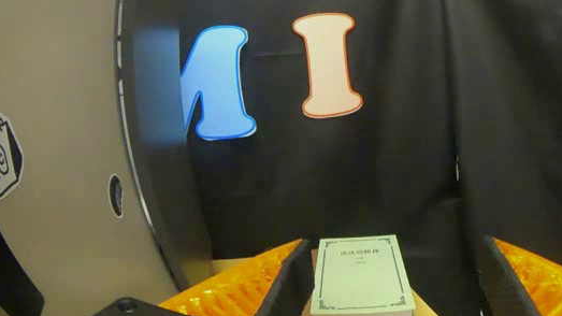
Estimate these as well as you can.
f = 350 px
Question: Next: the spot at <475, 99> or the spot at <350, 156>, which is closer to the camera?
Answer: spot at <475, 99>

Question: distance from camera to the spot at <200, 147>? Measure in millimeters. Leave out the unit.
Answer: 806

Question: How much farther from the camera is the spot at <547, 203> than the spot at <541, 17>? Measure in millimeters. Leave out the unit.
Answer: 92

Question: Distance, the spot at <536, 220> to the spot at <541, 17>? Measure in millimeters. Leave out the unit.
Answer: 512

Question: What is the direct line distance between the spot at <200, 147> and the spot at <547, 203>? Measure in millimeters. Leave out the unit.
Answer: 800

Question: How much distance separates the camera from the spot at <536, 220>? Measure in millimeters. Leave out the unit.
Answer: 589

